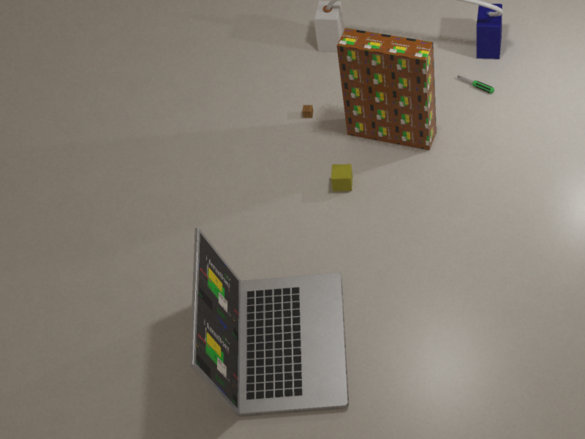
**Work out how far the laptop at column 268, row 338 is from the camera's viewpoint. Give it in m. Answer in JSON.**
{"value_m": 2.51}

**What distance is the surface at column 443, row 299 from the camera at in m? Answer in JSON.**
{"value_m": 2.53}

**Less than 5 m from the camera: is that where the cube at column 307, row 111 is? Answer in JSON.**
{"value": true}

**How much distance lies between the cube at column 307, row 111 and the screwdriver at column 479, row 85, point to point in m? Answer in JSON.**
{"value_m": 0.41}

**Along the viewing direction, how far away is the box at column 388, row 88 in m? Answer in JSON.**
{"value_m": 2.68}

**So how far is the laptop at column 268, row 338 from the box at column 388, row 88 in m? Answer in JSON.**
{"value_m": 0.62}

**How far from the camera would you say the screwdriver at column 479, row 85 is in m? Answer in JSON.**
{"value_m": 2.89}

